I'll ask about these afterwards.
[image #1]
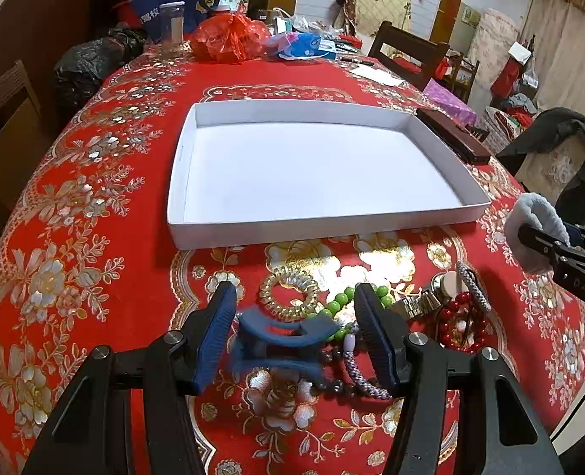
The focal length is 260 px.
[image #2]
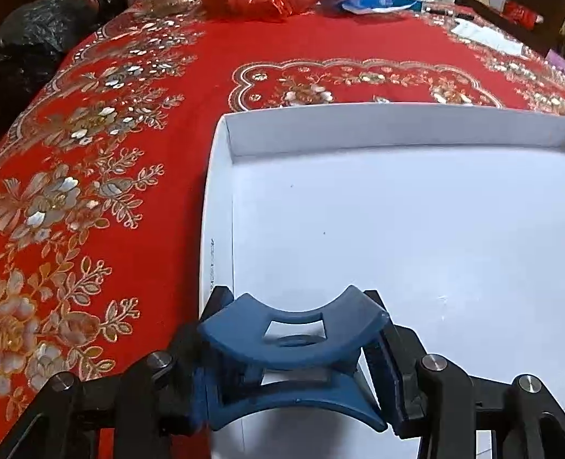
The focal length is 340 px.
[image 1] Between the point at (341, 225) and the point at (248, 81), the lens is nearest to the point at (341, 225).
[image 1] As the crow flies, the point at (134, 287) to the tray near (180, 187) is 95 mm.
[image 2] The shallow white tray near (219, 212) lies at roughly 164 mm from the camera.
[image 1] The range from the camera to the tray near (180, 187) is 213 mm.
